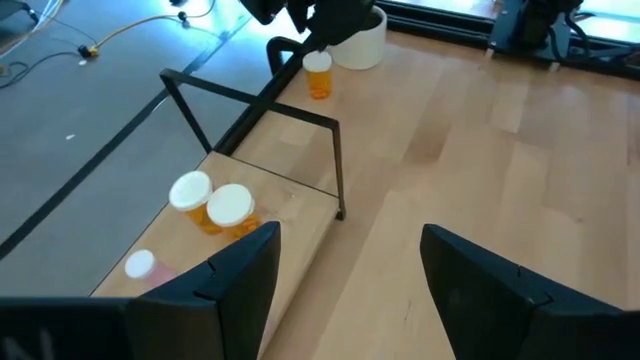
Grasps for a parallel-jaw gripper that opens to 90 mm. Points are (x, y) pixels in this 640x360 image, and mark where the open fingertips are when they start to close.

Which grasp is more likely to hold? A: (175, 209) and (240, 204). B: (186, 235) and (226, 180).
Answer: B

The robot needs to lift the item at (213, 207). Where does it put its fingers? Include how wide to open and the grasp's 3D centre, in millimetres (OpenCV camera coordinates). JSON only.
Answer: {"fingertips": [[177, 225], [255, 190]], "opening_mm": 89, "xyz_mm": [-115, 26, 350]}

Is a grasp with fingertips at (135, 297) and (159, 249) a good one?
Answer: Yes

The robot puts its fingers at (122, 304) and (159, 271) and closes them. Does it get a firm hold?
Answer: No

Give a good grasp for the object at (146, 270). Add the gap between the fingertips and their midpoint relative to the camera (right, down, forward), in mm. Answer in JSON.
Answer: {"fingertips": [[138, 295], [170, 253]], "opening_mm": 48, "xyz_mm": [-168, 91, 322]}

